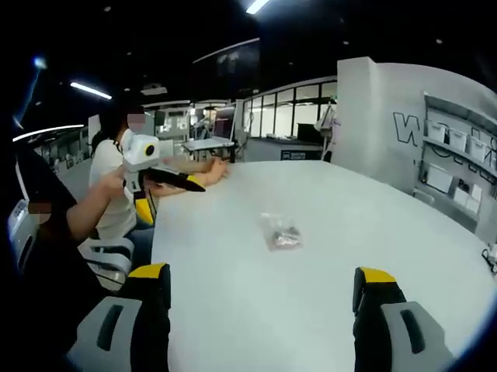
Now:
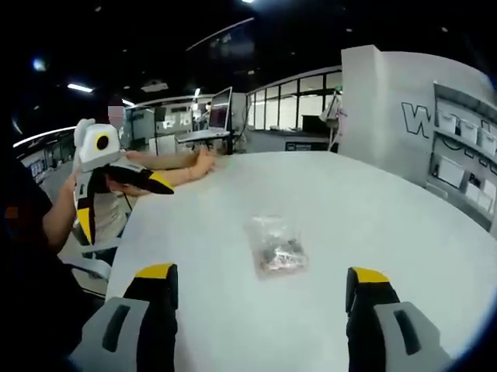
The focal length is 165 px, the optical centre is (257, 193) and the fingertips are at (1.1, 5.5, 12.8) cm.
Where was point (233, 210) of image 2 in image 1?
[247, 209]
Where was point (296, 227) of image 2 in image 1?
[298, 223]
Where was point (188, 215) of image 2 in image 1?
[212, 213]
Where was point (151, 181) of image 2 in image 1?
[188, 182]
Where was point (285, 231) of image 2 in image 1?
[288, 223]
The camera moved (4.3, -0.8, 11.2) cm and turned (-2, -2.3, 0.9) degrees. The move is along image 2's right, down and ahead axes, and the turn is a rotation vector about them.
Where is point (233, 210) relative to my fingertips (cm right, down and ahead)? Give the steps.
Same point in image 1: (247, 209)
Lens distortion: small
With the camera's turn undone = (247, 209) rotated by (2, 2.3, -0.9) degrees = (254, 203)
Shift in x = 254 − 233 = 21 px
Pixels from centre = 254 − 257 = -3 px
Depth = (focal length × move right − pixels from centre × move ahead) / shift = (165 × 4.3 − (-3) × 11.2) / 21 = (709.5 − (-33.6)) / 21 = 743.1 / 21 = 35.4 cm
Right of the camera ≈ -5.3 cm
Down from the camera ≈ 3.8 cm
From the fingertips = (right, down, depth) − fingertips = (-5.3, 3.8, 35.4) − (1.1, 5.5, 12.8) = (-6.4, -1.7, 22.6) cm
Between the fingers? no
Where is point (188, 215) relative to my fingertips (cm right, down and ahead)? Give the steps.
Same point in image 1: (212, 213)
Lens distortion: too large to triangulate
Estimated depth ≈ 33.0 cm
Right of the camera ≈ -15.0 cm
Down from the camera ≈ 4.9 cm
From the fingertips = (right, down, depth) − fingertips = (-15.0, 4.9, 33.0) − (1.1, 5.5, 12.8) = (-16.1, -0.6, 20.2) cm
Between the fingers? no
